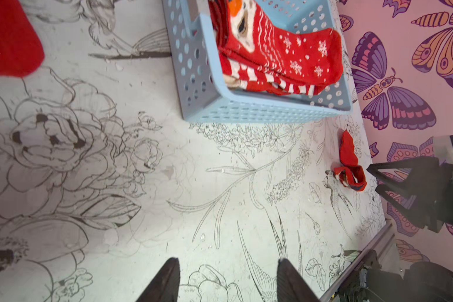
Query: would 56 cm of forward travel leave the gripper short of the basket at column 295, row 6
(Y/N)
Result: N.
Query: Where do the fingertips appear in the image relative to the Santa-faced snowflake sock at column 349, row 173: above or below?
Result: Below.
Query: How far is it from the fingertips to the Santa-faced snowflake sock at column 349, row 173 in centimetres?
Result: 40 cm.
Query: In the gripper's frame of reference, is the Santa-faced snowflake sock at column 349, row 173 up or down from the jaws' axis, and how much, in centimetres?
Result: Down by 13 cm.
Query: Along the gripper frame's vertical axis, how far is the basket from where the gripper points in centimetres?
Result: Up by 16 cm.
